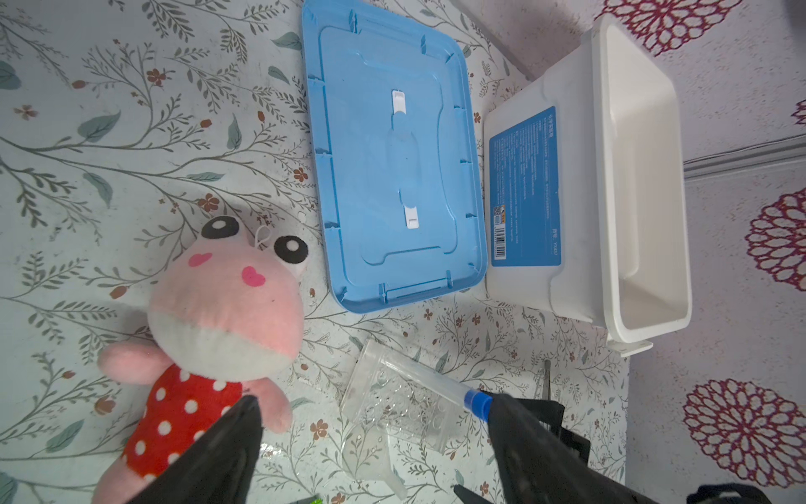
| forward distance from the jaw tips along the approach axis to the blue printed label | 0.30 m |
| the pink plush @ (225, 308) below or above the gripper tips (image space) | above |
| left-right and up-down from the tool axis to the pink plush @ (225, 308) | 0.10 m left, 0.03 m down |
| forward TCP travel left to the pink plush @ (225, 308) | 0.09 m |
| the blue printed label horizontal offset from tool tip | 0.20 m right |
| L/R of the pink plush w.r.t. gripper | left |
